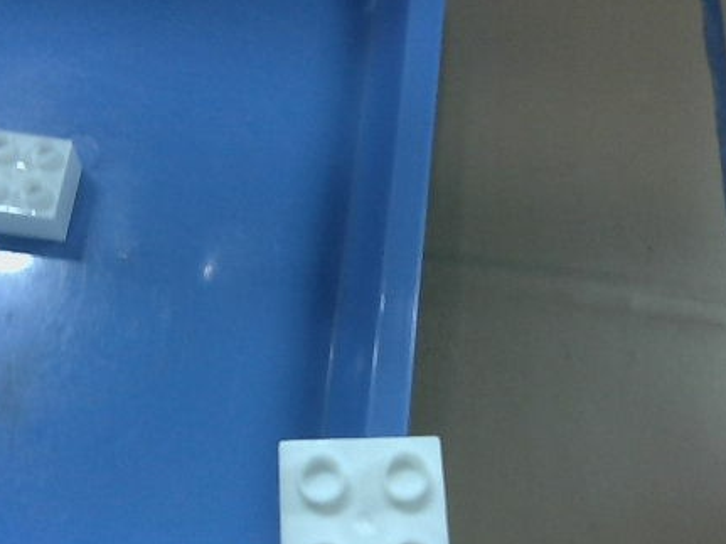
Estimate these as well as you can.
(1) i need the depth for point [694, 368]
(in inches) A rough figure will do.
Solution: Its depth is about 12 in.
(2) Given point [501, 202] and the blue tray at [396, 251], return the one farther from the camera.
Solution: Point [501, 202] is further.
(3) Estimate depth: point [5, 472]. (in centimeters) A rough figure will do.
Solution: 25 cm from the camera.
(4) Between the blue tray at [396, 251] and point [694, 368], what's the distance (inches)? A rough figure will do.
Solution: Roughly 5 in in a straight line.
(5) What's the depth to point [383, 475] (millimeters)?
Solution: Estimated at 148 mm.
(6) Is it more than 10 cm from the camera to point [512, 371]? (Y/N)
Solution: Y
